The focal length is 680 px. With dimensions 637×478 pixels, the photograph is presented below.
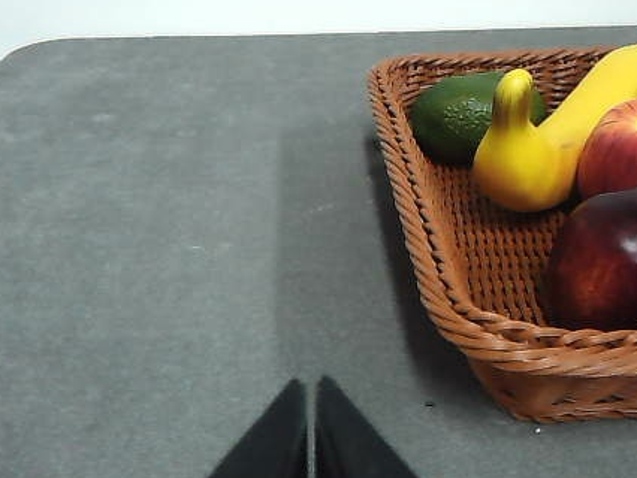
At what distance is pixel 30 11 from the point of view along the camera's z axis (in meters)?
0.70

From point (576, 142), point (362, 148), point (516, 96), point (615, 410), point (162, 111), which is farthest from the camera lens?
point (162, 111)

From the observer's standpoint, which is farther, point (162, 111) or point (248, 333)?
point (162, 111)

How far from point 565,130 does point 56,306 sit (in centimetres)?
28.0

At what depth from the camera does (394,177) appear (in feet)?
1.01

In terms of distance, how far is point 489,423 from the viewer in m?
0.27

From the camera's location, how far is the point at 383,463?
0.09 metres

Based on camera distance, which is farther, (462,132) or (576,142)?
(462,132)

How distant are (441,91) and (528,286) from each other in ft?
0.48

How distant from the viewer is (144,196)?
16.79 inches

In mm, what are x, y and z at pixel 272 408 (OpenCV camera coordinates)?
(-7, 27, 108)

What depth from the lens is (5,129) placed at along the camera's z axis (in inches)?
20.30

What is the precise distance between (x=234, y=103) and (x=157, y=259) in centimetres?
22.4

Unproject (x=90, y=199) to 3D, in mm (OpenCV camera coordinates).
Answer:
(-142, -25, 423)

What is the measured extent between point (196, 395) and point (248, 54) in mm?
456

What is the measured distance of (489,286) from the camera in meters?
0.33

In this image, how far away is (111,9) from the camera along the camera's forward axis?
70.0cm

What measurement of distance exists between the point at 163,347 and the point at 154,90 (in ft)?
1.10

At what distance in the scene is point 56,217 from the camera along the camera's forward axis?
0.41 meters

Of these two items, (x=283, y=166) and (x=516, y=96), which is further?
(x=283, y=166)

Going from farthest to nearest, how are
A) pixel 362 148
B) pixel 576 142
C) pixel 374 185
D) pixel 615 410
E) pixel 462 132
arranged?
pixel 362 148
pixel 374 185
pixel 462 132
pixel 576 142
pixel 615 410

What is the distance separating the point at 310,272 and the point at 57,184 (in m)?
0.19

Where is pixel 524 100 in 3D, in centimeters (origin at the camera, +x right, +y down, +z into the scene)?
(9.1, -6.2, 30.3)
